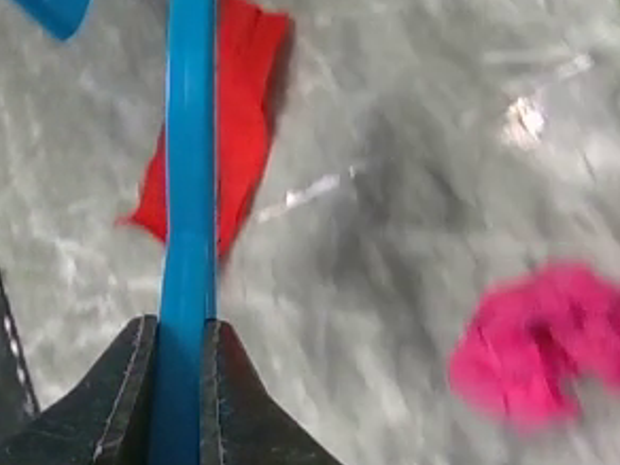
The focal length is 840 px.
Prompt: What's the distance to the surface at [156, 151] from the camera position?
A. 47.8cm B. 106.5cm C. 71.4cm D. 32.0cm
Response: D.

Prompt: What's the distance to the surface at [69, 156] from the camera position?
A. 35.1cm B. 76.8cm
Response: A.

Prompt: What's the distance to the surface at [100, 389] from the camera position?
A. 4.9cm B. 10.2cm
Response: B.

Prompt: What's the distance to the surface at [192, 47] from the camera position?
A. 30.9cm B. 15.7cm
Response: B.

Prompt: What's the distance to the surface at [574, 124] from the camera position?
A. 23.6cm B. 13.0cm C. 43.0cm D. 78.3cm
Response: A.

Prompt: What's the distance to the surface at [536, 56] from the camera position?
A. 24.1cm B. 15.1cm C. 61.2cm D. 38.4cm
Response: A.

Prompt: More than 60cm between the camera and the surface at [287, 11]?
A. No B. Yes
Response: A.

